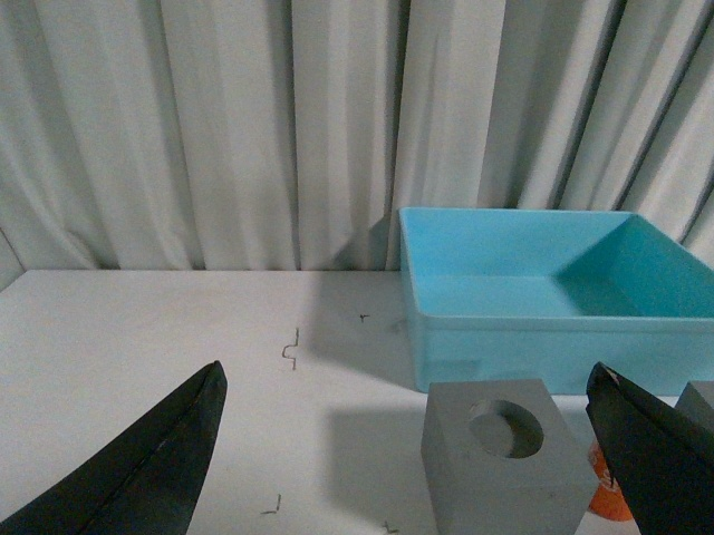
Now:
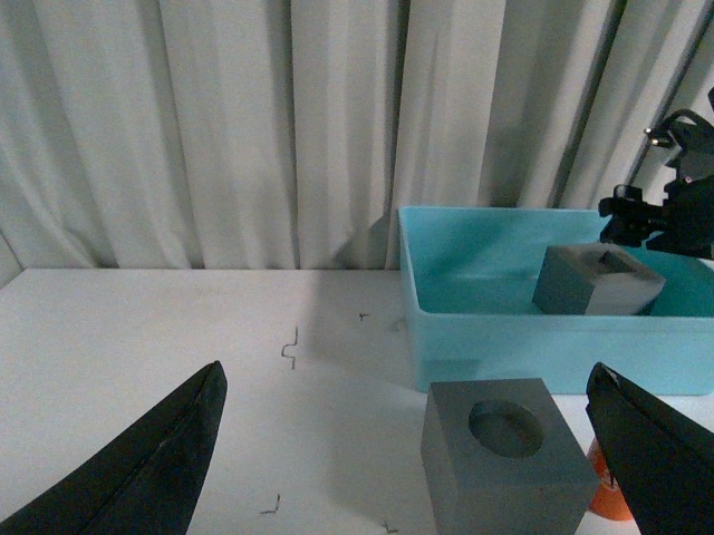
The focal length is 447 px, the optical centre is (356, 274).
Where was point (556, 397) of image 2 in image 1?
[555, 397]
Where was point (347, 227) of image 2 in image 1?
[348, 229]
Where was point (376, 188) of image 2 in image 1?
[376, 190]
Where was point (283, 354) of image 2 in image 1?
[284, 355]
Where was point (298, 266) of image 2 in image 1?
[299, 268]
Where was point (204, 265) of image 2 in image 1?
[205, 266]
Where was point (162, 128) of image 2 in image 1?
[163, 129]
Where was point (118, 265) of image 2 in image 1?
[120, 267]
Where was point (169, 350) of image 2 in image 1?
[169, 351]
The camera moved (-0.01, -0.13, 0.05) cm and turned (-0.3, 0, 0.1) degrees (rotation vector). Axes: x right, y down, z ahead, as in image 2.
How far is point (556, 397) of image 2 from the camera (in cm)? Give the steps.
Same point in image 1: (555, 397)
Lens distortion: small
Corrected for the turn = (555, 397) rotated by (0.3, 0, -0.1) degrees = (555, 394)
Disparity in y = 394 - 397 = -3 px, too small to triangulate
Estimated depth ≈ 43.5 cm
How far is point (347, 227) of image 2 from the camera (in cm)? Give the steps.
Same point in image 1: (348, 229)
Lens distortion: small
Corrected for the turn = (348, 229) rotated by (0.3, 0, -0.1) degrees = (348, 227)
Disparity in x = 348 - 347 = 1 px, too small to triangulate
Estimated depth ≈ 59.5 cm
